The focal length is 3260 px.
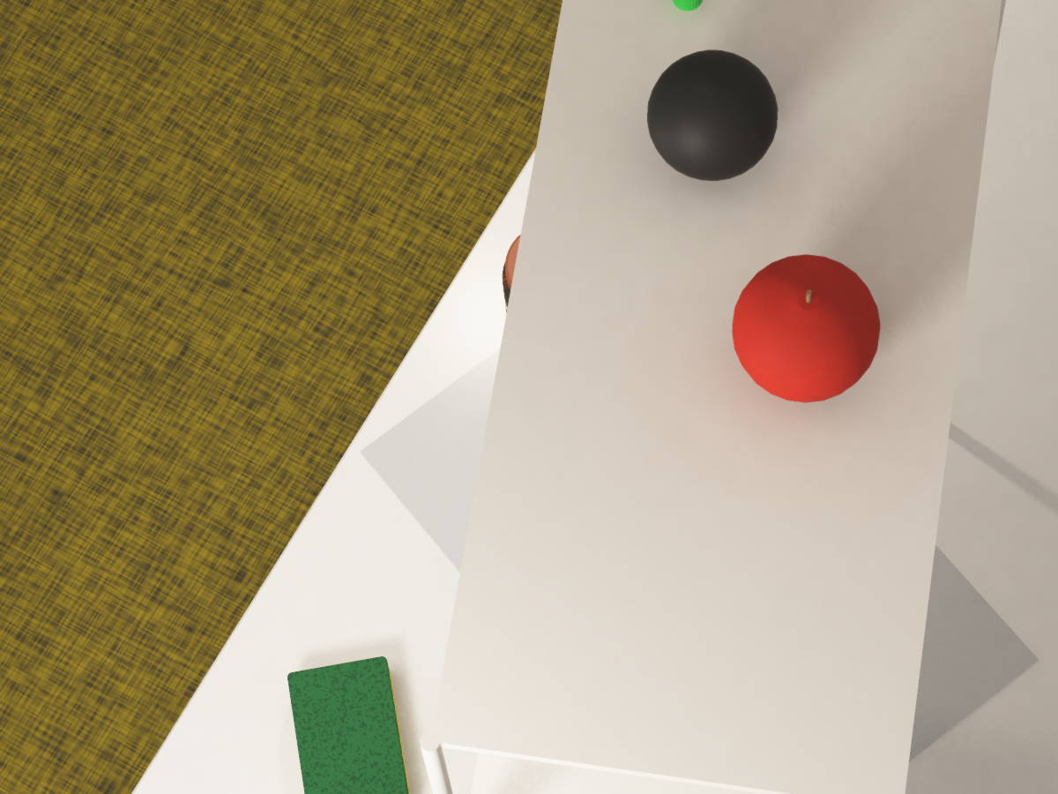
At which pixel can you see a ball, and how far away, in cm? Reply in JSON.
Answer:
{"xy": [712, 115], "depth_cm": 162.6}

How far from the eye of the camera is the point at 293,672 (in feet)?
7.495

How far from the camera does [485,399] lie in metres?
2.394

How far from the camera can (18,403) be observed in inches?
121.55

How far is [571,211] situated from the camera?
1680 mm

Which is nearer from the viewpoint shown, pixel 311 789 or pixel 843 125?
pixel 843 125

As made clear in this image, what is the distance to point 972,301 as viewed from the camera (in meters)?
2.408

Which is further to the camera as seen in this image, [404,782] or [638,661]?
[404,782]

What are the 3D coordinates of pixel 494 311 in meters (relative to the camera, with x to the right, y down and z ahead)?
(-0.026, -0.063, 2.421)

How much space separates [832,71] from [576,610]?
0.324 meters

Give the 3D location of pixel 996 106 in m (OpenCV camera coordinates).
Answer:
(0.354, -0.220, 2.468)

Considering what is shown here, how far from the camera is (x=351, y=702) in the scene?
7.460ft

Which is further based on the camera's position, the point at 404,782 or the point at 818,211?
the point at 404,782

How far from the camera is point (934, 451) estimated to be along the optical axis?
1.621 meters

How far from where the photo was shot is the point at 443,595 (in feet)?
7.672

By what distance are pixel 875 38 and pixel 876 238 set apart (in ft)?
0.380

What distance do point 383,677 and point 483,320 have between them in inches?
11.69

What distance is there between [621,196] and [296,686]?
704 millimetres
